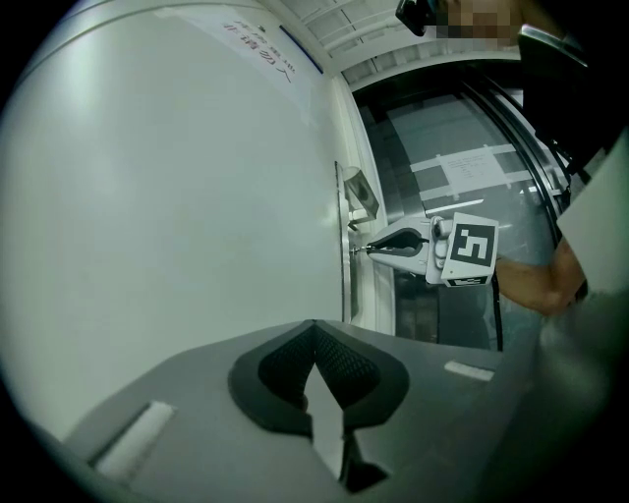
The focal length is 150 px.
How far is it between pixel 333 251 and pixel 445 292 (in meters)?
0.609

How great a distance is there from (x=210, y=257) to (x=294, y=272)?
8.4cm

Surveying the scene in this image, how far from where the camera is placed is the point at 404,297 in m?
0.515

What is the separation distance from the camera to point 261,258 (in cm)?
12.3

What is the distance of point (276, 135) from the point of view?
152 millimetres

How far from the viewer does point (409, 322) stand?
1.688 feet

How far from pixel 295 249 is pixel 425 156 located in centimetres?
91.3

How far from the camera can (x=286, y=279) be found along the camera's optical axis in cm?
14.3

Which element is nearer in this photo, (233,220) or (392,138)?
(233,220)

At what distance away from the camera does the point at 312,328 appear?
95 mm

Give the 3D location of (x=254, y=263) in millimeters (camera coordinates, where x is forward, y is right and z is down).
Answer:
(116, -48, 12)

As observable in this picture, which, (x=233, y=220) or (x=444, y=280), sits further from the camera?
(x=444, y=280)

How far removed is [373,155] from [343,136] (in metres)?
0.365

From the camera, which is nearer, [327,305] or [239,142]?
[239,142]

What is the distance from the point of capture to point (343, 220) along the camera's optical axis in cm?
26.4

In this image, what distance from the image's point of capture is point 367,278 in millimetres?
294

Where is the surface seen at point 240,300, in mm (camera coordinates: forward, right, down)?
(101, -54, 38)
